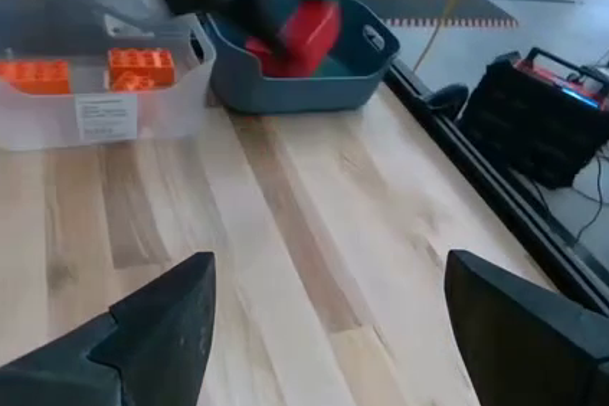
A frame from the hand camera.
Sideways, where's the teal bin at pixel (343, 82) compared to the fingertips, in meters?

right: 0.05

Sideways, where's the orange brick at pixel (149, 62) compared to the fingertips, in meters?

left: 0.15

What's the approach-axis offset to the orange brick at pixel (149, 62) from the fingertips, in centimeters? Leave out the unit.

39

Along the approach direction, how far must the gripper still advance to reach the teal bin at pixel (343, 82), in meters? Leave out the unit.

0.41

